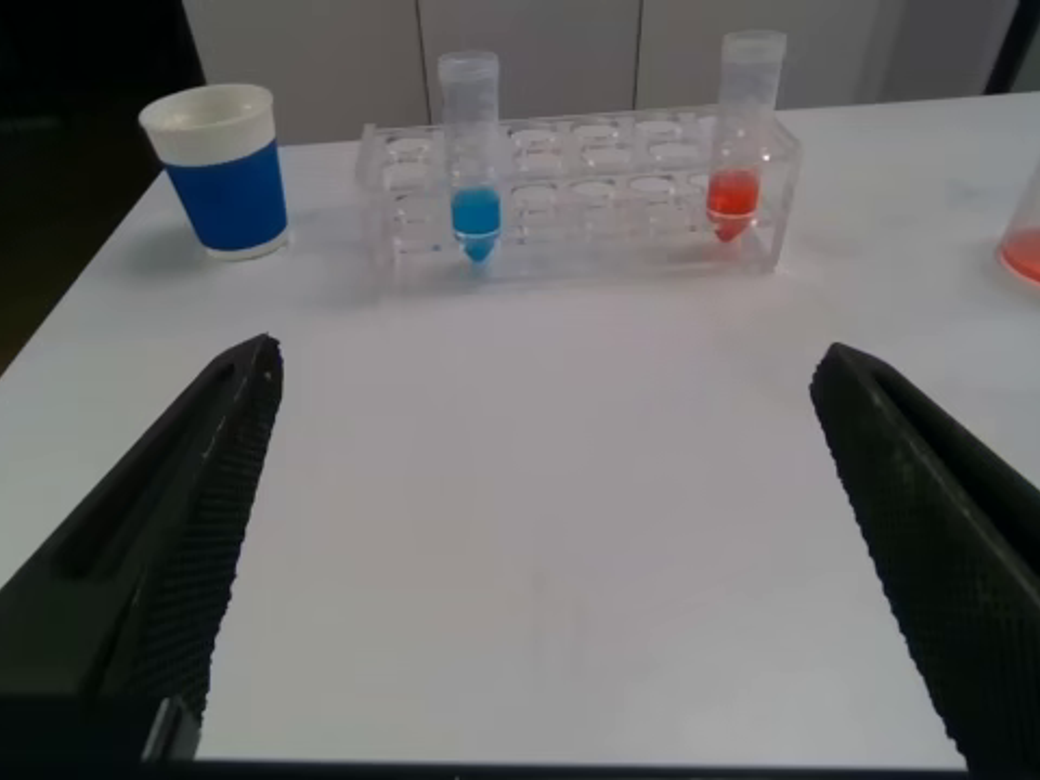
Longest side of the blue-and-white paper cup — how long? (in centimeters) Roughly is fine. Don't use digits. eleven centimetres
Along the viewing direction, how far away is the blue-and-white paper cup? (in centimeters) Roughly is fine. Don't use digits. thirty-nine centimetres
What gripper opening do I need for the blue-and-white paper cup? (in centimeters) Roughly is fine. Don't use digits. six centimetres
